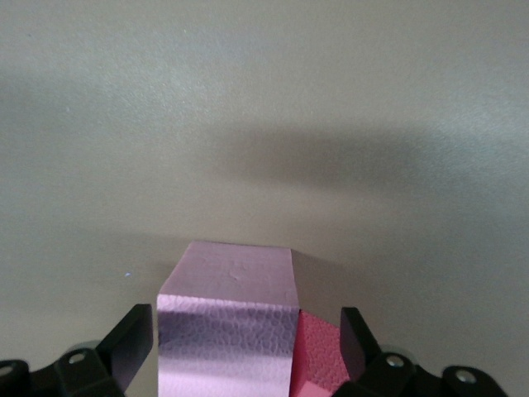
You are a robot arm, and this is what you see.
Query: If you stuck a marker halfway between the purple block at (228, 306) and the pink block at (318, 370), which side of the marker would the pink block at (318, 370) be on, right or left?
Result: Right.
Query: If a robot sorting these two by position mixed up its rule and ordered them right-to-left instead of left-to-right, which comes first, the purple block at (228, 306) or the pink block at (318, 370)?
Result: The pink block.
